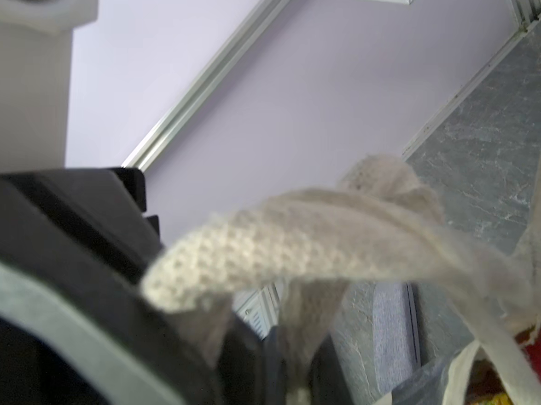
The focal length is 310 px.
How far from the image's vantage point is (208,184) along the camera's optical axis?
1.954 ft

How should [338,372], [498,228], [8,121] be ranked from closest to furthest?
1. [338,372]
2. [8,121]
3. [498,228]

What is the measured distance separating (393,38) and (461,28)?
158mm

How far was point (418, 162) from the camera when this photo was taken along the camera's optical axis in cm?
58.9

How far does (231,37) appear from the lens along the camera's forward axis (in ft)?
1.53

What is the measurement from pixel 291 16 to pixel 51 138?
0.47 meters

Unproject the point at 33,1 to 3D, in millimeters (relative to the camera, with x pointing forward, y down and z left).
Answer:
(79, -48, 60)

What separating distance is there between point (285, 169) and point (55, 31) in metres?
0.54

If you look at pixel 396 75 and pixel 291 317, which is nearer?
pixel 291 317

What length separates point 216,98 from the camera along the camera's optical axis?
51.8 cm

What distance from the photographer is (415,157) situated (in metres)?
0.60

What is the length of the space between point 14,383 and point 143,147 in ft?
1.57

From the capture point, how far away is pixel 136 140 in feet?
1.72

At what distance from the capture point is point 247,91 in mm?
523

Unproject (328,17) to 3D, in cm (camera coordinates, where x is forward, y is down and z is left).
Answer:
(49.2, -29.6, -10.0)

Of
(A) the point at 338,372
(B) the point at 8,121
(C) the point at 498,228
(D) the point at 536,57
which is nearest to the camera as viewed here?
(A) the point at 338,372

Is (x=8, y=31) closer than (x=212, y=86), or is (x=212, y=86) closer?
(x=8, y=31)

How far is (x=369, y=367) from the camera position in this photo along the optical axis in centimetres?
49.1

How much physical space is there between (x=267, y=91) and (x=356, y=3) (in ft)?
0.68

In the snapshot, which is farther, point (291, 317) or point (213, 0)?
point (213, 0)

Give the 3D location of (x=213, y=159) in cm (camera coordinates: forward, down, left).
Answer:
(57.4, -7.6, 10.1)

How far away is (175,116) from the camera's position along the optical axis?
0.51 metres

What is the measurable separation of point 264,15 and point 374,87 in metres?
0.25
